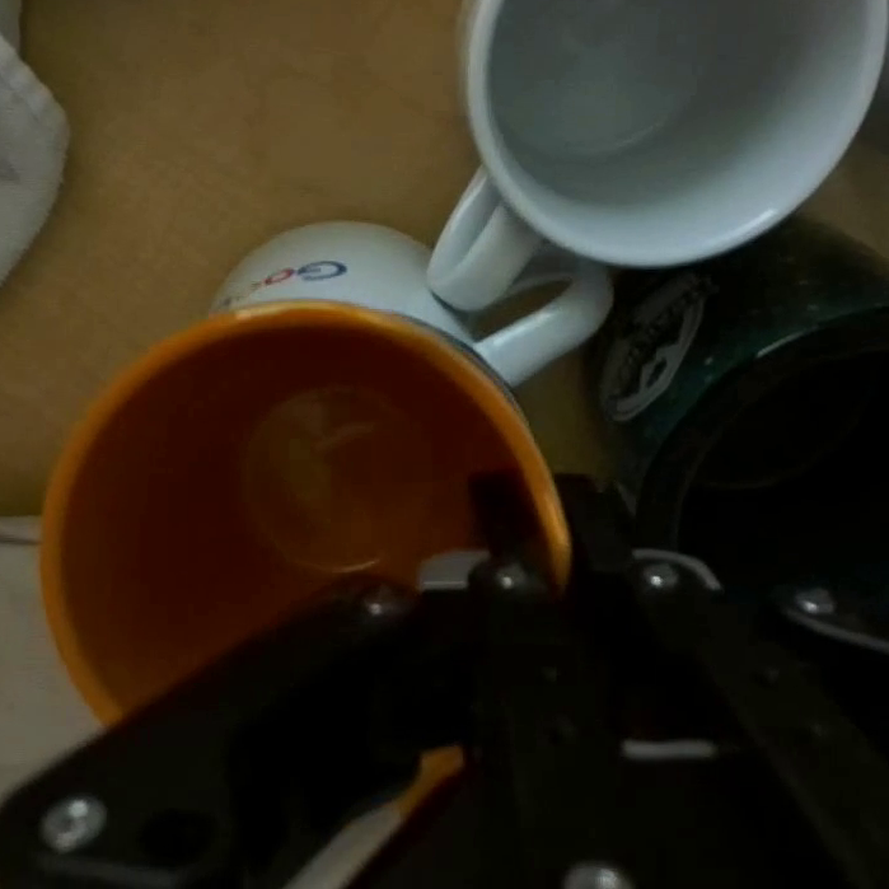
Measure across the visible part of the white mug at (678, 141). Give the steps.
Actual size ≈ 7.2 cm
Endpoints: (475, 141), (850, 141)
Apparent size = 850 - 475 = 375 px
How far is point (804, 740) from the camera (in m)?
0.09
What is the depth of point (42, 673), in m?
0.30
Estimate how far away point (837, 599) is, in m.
0.12
